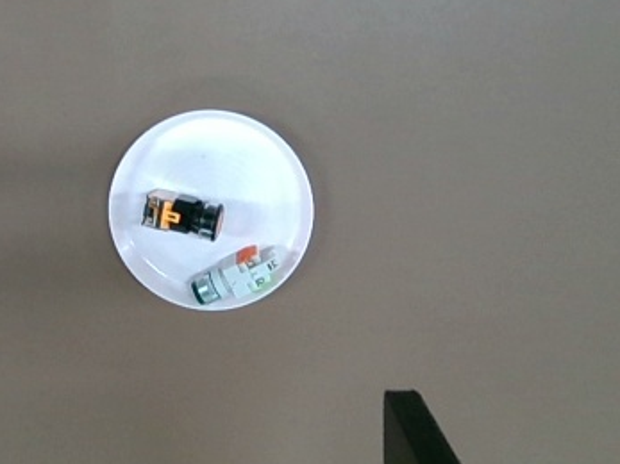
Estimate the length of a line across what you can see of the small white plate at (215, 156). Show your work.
True size ≈ 18.4 cm
Edges: (109, 210), (313, 210)
Size in pixels = 313 - 109 = 204 px
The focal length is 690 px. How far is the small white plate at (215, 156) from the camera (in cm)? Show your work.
Depth = focal length * true size / size in pixels = 690 * 18.4 / 204 = 62.2 cm
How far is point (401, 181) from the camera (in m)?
0.63
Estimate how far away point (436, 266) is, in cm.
63.8
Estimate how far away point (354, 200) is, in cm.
63.2
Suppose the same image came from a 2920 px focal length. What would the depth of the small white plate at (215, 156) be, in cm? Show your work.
Depth = focal length * true size / size in pixels = 2920 * 18.4 / 204 = 263.4 cm
